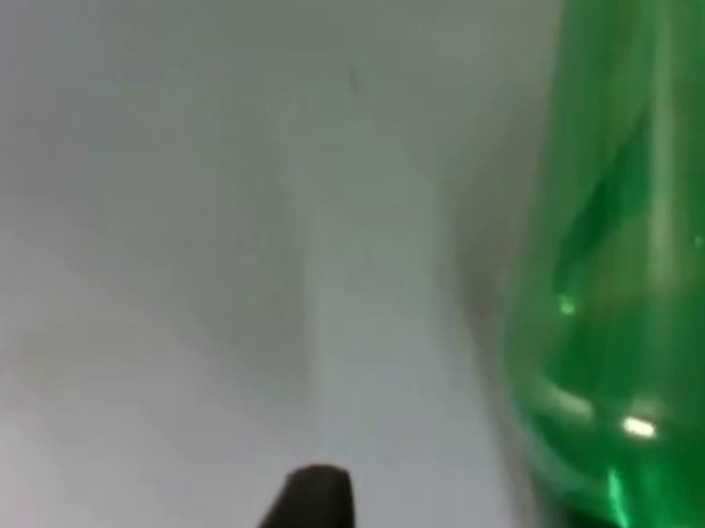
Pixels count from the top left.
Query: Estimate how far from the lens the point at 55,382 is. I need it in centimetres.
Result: Close to 15.3 centimetres.
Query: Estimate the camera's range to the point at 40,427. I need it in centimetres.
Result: Looks like 15.5 centimetres.
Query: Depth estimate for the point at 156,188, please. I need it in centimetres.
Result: About 14.5 centimetres from the camera.
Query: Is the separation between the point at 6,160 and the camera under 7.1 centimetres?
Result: no
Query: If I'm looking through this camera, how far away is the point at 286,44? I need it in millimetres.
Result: It's about 139 millimetres away.
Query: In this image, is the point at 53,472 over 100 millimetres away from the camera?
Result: yes
